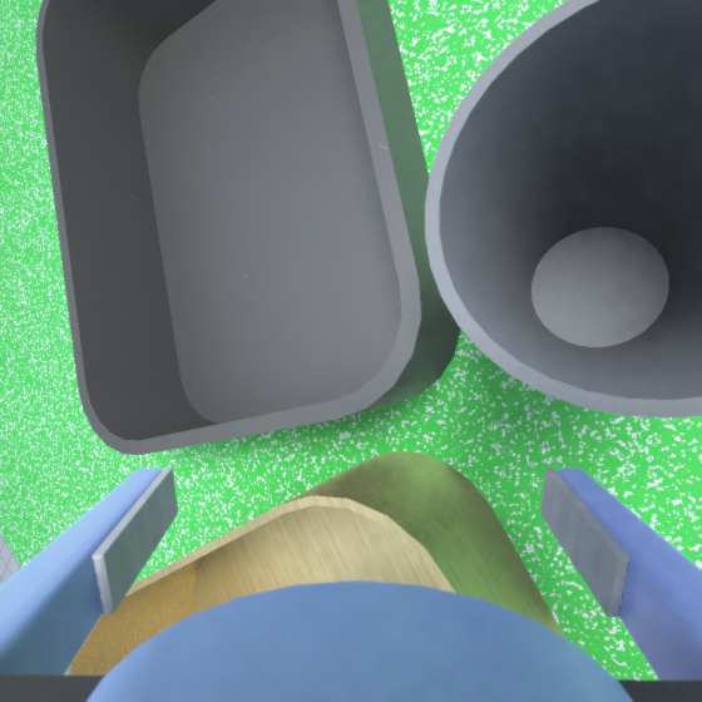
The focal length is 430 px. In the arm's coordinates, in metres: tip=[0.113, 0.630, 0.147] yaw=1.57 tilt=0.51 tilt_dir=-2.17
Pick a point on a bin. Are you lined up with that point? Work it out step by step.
Bin: at (237, 214)
Spot straight below the gripper: (460, 423)
Offset right in the image ~ -0.128 m
Offset up in the image ~ 0.114 m
Image right, in the arm's axes = (cos(yaw), sin(yaw)) = (cos(1.57), sin(1.57)) = (0.001, 1.000)
Image up, in the arm's axes = (-sin(yaw), cos(yaw)) = (-1.000, 0.001)
Move = offset right * image right + offset up * image up = -0.128 * (0.001, 1.000) + 0.114 * (-1.000, 0.001) = (-0.114, -0.128) m
Goal = tip + move = (0.113, 0.630) + (-0.114, -0.128) = (-0.001, 0.502) m
Distance to move = sqrt((-0.114)**2 + (-0.128)**2) = 0.171 m
Lined up (within 0.02 m)? 0.171 >= 0.02, so no
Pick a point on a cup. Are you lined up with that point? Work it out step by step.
Cup: at (582, 207)
Spot straight below the gripper: (460, 423)
Offset right in the image ~ 0.049 m
Offset up in the image ~ 0.084 m
Image right, in the arm's axes = (cos(yaw), sin(yaw)) = (cos(1.57), sin(1.57)) = (0.001, 1.000)
Image up, in the arm's axes = (-sin(yaw), cos(yaw)) = (-1.000, 0.001)
Move = offset right * image right + offset up * image up = 0.049 * (0.001, 1.000) + 0.084 * (-1.000, 0.001) = (-0.084, 0.049) m
Goal = tip + move = (0.113, 0.630) + (-0.084, 0.049) = (0.029, 0.679) m
Distance to move = sqrt((-0.084)**2 + 0.049**2) = 0.097 m
Lined up (within 0.02 m)? 0.097 >= 0.02, so no
